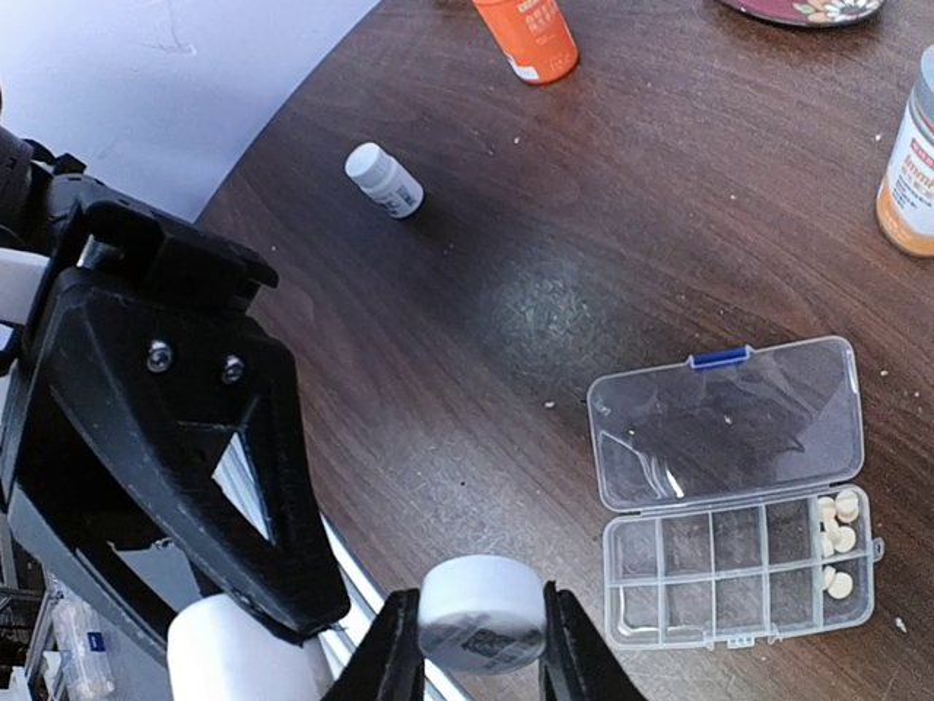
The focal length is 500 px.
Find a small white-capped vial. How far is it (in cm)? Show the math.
Position in the image: (377, 174)
Opposite edges: (368, 196), (399, 165)
Size in pixels = sqrt((399 - 368)^2 + (196 - 165)^2) = 44 px
True size ≈ 3.1 cm
Distance from the camera = focal length * true size / size in pixels = 500 * 3.1 / 44 = 35.2 cm
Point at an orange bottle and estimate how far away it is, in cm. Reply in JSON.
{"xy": [530, 29], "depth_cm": 29.6}
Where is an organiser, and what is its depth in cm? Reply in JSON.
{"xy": [721, 449], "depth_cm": 21.8}
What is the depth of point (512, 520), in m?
0.255
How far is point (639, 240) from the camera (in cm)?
27.3
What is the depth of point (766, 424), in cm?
21.1
